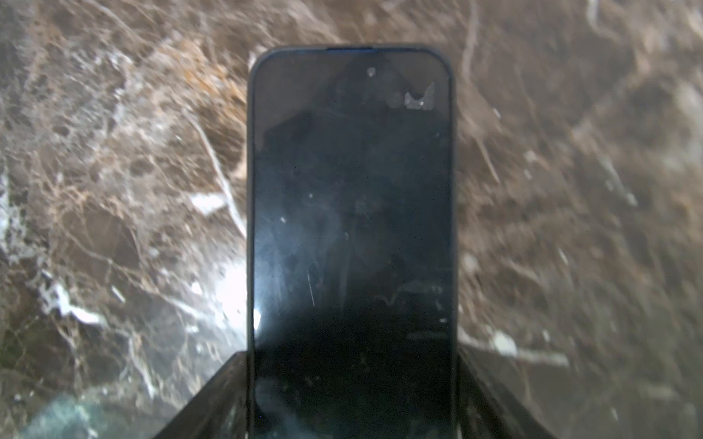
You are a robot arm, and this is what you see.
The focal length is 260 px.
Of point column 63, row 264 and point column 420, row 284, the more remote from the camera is point column 63, row 264.
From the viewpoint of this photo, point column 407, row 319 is 3.5 inches away.
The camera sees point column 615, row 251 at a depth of 3.7 inches.
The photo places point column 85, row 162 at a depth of 4.3 inches.
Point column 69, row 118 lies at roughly 4.4 inches from the camera.
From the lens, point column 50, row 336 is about 4.3 inches away.
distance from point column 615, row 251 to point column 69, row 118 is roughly 9.0 inches
